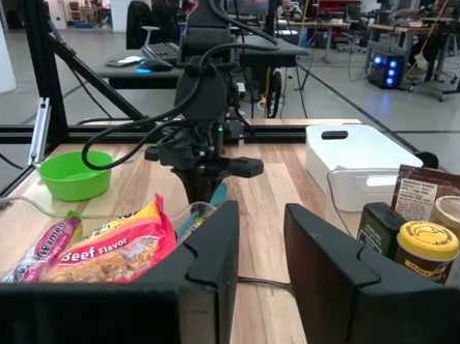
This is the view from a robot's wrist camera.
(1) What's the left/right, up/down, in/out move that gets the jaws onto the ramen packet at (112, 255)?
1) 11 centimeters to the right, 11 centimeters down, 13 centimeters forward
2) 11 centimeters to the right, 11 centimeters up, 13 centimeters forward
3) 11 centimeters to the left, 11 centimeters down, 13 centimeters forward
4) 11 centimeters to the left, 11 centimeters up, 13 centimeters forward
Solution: 3
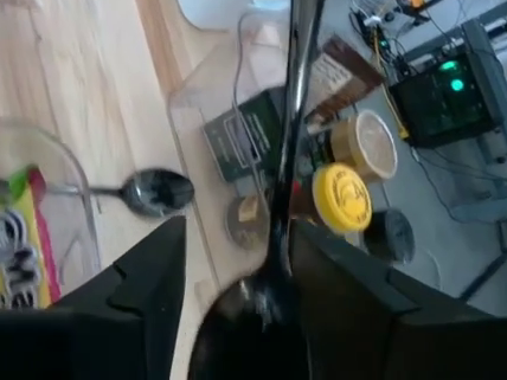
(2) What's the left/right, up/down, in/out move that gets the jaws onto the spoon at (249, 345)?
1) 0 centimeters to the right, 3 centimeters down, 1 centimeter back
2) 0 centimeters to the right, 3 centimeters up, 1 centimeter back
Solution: 1
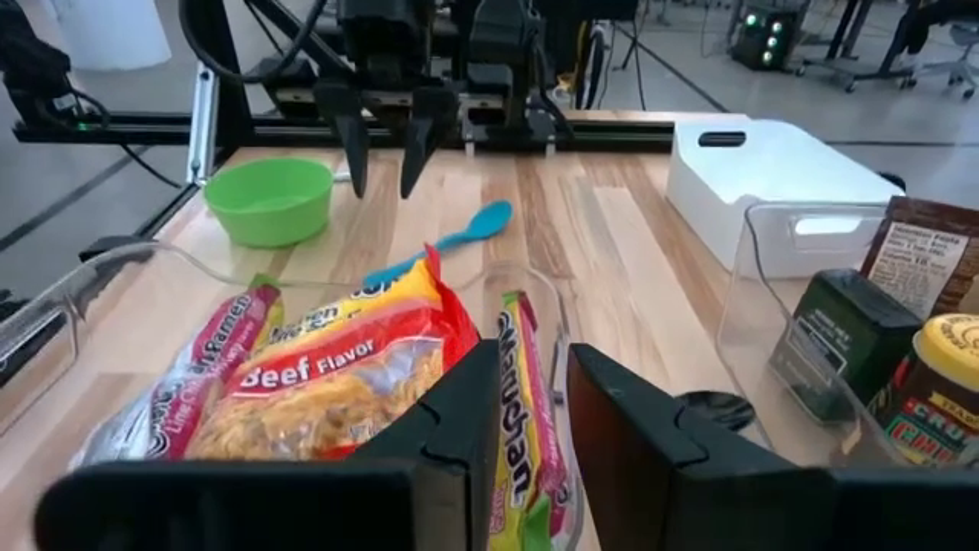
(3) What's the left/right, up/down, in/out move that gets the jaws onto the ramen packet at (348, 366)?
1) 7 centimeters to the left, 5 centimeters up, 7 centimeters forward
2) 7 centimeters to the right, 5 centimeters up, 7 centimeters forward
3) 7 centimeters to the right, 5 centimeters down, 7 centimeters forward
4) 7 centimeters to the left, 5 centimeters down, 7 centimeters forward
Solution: 4
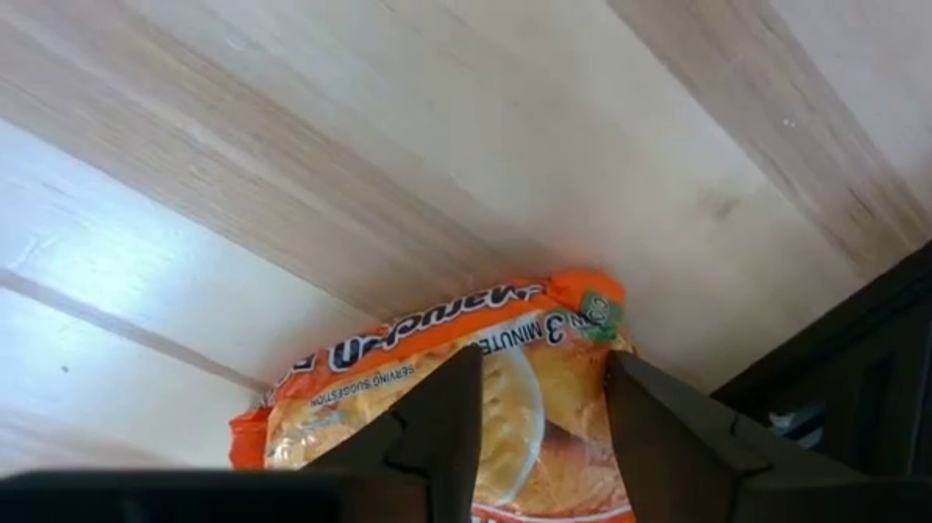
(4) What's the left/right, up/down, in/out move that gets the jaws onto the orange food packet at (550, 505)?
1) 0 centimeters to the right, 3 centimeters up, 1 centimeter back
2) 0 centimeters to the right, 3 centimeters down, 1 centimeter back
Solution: 2
